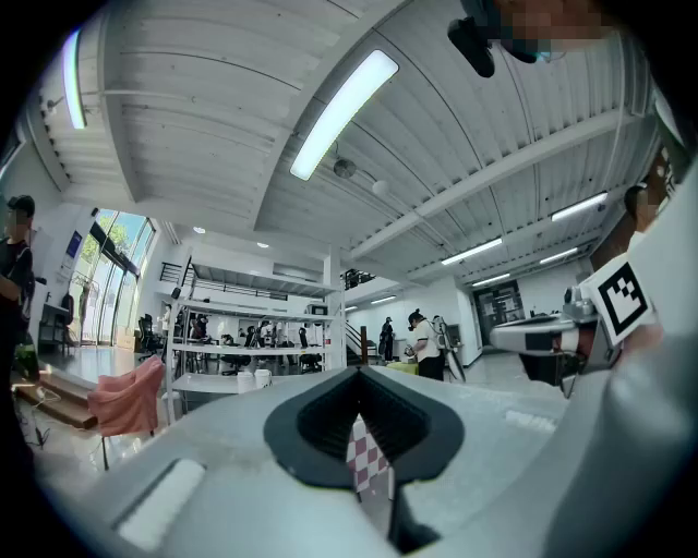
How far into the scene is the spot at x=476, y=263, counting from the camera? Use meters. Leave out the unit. 3.79
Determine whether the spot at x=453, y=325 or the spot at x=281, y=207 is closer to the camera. spot at x=281, y=207
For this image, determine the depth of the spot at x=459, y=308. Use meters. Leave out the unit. 4.01
